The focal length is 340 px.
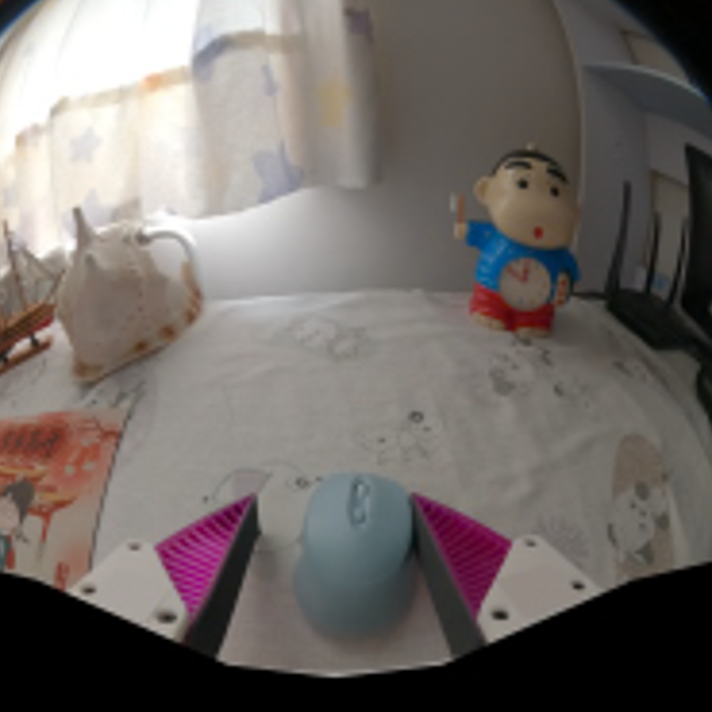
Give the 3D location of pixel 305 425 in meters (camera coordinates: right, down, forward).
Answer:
(-0.038, 0.053, 0.256)

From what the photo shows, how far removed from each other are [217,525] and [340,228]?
0.58m

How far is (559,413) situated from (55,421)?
19.31 inches

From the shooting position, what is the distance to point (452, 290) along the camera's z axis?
2.255 ft

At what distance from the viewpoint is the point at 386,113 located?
481 mm

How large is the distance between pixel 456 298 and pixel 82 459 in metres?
0.47

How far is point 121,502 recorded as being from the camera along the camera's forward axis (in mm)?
180

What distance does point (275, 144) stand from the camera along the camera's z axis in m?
0.45

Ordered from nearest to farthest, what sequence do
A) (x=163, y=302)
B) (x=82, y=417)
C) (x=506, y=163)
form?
(x=82, y=417), (x=506, y=163), (x=163, y=302)

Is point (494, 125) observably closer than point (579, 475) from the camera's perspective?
No

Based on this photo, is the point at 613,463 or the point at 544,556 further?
the point at 613,463

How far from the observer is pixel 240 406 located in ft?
0.89

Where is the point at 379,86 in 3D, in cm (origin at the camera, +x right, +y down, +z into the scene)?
(4.6, -43.9, 41.1)

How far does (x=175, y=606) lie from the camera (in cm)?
6.0

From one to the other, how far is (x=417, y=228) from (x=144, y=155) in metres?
0.53

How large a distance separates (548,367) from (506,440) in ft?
0.42

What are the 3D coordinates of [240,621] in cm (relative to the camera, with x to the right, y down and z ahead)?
(-6.0, 14.2, 13.0)

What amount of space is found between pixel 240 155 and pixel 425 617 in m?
0.55

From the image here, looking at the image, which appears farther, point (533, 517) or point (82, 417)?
point (82, 417)

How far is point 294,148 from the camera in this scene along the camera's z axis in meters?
0.50

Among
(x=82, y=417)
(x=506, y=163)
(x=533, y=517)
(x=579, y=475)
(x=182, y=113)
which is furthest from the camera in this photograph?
(x=182, y=113)

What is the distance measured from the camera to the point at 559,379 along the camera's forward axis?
11.97 inches

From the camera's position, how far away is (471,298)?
41.8cm
